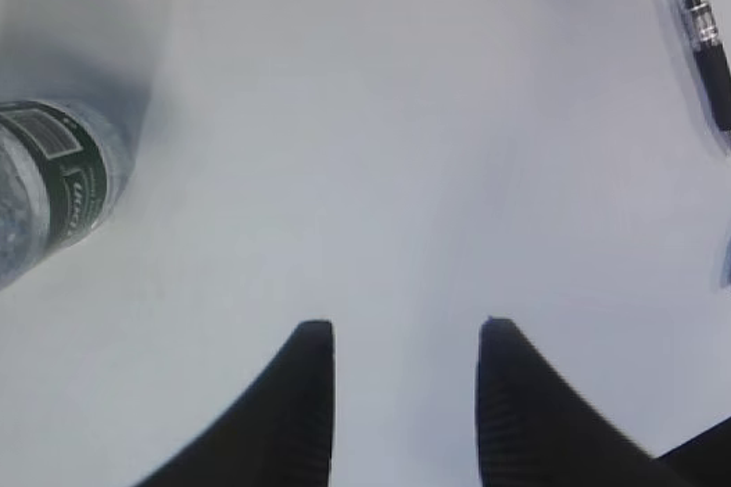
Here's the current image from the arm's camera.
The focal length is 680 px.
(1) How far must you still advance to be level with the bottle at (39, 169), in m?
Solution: I'd say 0.101 meters.
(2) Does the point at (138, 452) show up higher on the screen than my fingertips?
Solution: No.
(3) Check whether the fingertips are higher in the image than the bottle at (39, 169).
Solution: No.
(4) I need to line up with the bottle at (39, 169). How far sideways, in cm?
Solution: 11.3 centimeters to the left, roughly.
